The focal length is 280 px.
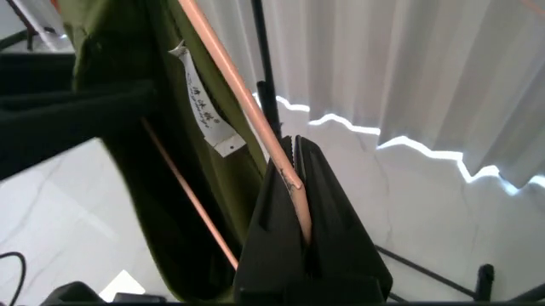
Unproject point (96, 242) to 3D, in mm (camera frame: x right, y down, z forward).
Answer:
(-829, 420, 1310)

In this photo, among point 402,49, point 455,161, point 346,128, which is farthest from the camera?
point 346,128

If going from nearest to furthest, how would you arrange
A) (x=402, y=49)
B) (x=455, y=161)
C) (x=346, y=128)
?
(x=402, y=49)
(x=455, y=161)
(x=346, y=128)

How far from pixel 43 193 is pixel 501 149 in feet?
7.577

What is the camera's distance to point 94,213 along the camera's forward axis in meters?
1.424

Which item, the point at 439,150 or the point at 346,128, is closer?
the point at 439,150

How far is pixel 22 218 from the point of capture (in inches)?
58.54

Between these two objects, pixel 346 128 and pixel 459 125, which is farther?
pixel 346 128

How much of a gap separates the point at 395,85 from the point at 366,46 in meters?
0.213

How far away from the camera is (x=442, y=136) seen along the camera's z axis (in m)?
1.269

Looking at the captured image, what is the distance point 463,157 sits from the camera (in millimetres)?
1262

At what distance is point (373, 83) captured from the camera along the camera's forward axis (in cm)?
129.2

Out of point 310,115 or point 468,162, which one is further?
point 310,115

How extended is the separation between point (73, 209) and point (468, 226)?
1.890 meters

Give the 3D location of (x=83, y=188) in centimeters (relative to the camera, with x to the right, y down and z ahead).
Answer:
(-105.2, 18.9, 154.9)

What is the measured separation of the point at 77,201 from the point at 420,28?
1.825 meters

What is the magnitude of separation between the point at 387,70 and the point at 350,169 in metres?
0.493

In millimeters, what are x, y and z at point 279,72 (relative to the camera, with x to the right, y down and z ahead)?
(55, -486, 1634)

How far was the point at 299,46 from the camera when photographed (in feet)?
4.473

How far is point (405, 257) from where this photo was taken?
1075 mm

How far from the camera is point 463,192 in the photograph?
47.46 inches

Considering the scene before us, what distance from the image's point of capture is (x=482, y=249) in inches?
41.32

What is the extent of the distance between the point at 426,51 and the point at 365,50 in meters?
0.239
